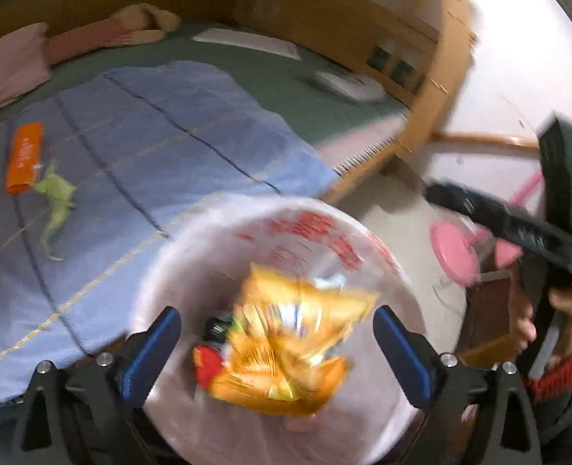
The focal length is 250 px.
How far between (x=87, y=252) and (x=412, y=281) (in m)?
1.007

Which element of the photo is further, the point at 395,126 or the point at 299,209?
the point at 395,126

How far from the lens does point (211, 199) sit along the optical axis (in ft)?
1.057

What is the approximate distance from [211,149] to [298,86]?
48.3cm

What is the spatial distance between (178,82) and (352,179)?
1.620 feet

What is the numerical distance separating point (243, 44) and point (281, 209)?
108.8cm

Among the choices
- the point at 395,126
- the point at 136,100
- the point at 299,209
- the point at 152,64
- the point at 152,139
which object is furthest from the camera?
the point at 395,126

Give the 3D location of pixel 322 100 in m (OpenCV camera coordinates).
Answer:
(0.115, -0.403, 0.674)

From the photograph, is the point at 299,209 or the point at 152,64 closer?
the point at 299,209

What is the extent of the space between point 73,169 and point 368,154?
25.41 inches

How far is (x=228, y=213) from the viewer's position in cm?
22.2

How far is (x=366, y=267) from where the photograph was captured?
0.290 m

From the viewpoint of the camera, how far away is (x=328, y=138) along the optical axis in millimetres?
536

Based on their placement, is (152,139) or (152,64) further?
(152,64)

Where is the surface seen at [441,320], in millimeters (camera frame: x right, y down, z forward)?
(647, 354, 820)

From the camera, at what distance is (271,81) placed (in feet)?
2.151

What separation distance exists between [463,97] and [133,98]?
1.337 m

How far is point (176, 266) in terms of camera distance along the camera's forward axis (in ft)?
0.615

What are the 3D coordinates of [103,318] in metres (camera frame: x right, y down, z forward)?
(-0.190, 0.088, 0.194)

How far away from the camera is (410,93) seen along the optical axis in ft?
3.187

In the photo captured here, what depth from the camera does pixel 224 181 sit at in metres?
0.352

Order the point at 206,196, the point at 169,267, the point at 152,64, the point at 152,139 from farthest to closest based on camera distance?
the point at 152,64, the point at 152,139, the point at 206,196, the point at 169,267

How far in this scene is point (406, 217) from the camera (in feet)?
3.614
